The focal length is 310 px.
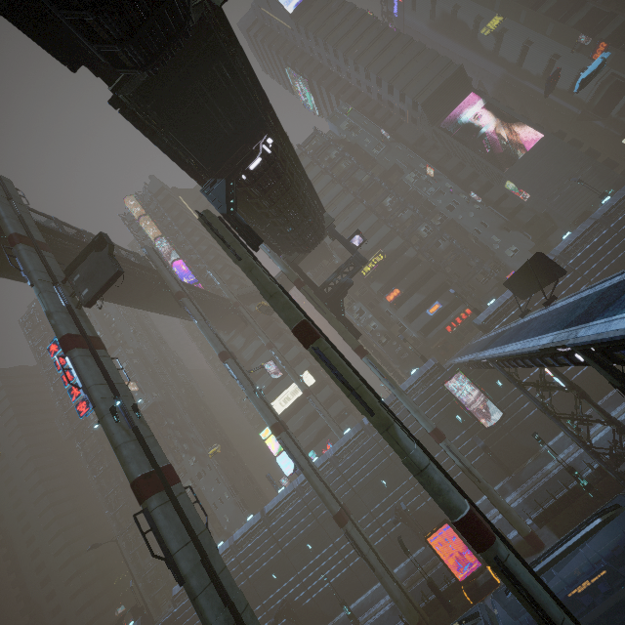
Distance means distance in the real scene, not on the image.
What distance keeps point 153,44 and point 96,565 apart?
9327 cm

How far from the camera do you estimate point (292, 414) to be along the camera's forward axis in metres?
54.8

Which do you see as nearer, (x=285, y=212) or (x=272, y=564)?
(x=285, y=212)

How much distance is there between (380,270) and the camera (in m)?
51.8

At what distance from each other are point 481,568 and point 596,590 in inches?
453

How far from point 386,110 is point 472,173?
70.0 feet

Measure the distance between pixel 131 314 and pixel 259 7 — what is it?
78.0 metres

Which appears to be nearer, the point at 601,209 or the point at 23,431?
the point at 601,209

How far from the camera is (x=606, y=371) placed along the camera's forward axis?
1127 centimetres

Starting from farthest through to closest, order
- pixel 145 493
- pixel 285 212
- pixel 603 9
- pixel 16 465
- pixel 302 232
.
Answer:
1. pixel 16 465
2. pixel 603 9
3. pixel 302 232
4. pixel 285 212
5. pixel 145 493

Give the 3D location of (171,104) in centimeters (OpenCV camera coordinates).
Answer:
(-602, -886, 1334)

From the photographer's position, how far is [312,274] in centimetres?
5603

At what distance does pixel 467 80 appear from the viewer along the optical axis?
53.3 m

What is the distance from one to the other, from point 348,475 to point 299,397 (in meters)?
17.1

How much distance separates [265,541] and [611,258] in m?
52.8

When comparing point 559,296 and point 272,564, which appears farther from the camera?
point 272,564

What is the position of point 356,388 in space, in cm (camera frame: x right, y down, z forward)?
(174, 296, 1224)

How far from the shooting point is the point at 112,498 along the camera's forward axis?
63750 mm

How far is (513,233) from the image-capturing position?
162 ft

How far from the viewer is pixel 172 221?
65.9m

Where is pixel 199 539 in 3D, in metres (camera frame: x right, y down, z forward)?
(-5.18, 10.43, 14.36)

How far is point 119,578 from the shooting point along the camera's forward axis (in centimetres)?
6888

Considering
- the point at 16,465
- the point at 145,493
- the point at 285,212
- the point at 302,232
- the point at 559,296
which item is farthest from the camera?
the point at 16,465
